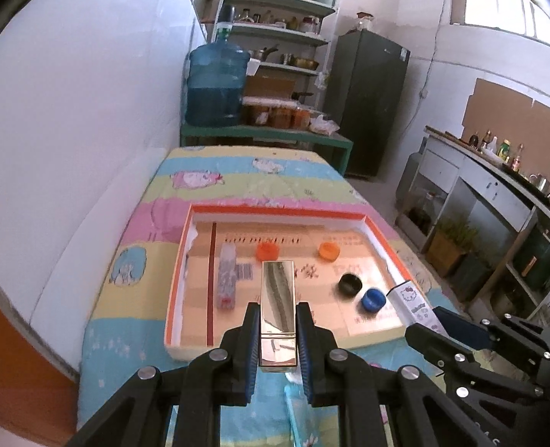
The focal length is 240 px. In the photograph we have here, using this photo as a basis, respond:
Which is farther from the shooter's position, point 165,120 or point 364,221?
point 165,120

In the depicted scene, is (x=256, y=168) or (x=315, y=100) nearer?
(x=256, y=168)

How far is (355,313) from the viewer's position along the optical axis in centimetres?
25.6

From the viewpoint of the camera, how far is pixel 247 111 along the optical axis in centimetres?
101.1

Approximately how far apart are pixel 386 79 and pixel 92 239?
235.5 cm

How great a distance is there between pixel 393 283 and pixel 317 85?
2.03m

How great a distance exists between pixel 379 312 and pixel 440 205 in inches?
56.10

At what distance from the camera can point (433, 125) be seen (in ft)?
5.43

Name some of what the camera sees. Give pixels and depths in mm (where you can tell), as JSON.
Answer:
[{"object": "shiny gold box", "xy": [278, 298], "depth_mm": 115}, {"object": "light blue box", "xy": [306, 425], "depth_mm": 138}, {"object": "white wall", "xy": [71, 133]}, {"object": "dark fridge", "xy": [366, 103], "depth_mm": 1834}, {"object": "clear patterned box", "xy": [227, 275]}, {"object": "counter", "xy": [493, 194]}]

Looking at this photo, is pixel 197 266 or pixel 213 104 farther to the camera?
pixel 213 104

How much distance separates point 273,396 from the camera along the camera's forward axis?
0.17m

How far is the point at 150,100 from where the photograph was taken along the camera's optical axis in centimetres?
43.2

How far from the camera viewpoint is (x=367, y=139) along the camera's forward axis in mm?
2063

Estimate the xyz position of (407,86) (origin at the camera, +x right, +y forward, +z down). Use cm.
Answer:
(132.0, 182.5, -143.2)

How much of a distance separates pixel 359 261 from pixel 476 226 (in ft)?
4.76

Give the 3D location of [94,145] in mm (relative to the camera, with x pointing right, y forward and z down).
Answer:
(-228, 223, -107)

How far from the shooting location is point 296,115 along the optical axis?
106.0cm

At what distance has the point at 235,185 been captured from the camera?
0.49m
